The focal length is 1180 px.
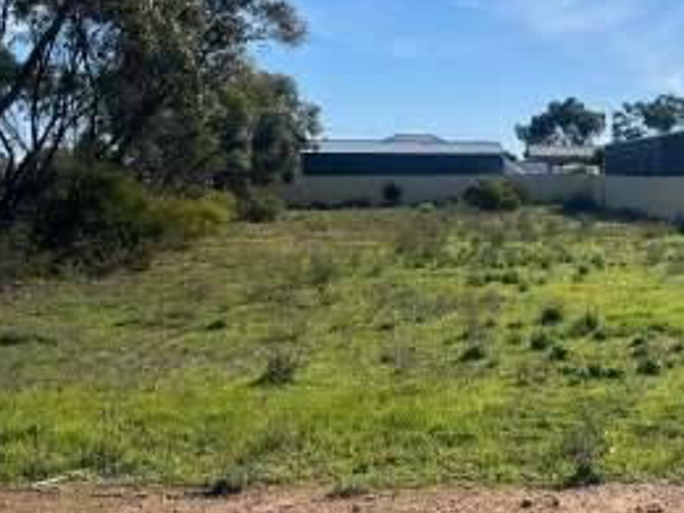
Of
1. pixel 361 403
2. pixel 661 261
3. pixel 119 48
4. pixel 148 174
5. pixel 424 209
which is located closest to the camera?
pixel 361 403

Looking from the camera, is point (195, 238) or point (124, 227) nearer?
point (124, 227)

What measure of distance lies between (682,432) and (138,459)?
138 inches

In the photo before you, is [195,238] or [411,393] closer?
[411,393]

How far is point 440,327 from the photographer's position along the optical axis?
1429 centimetres

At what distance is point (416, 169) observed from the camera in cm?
7140

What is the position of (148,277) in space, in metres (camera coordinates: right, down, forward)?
(-3.67, 0.36, 23.49)

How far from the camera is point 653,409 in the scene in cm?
875

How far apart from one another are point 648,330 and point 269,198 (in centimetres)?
3751

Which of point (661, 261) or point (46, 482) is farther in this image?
point (661, 261)

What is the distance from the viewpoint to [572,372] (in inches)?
418

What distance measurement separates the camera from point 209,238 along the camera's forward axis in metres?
35.0

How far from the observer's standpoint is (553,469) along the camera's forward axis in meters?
7.06

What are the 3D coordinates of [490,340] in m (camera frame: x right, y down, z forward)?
(1.63, 0.91, 12.92)

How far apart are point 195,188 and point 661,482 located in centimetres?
3398

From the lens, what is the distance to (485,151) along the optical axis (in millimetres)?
74247

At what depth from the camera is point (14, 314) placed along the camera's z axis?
696 inches

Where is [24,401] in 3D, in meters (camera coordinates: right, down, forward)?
(-2.47, 1.11, 9.89)

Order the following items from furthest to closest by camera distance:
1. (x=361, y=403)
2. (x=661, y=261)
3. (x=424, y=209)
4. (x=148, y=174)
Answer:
(x=424, y=209) → (x=148, y=174) → (x=661, y=261) → (x=361, y=403)

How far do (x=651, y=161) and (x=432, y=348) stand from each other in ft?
159

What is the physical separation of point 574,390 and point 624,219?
3549cm

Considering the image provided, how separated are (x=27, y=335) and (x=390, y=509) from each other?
9.32 meters

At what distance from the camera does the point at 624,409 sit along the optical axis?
8.79 metres
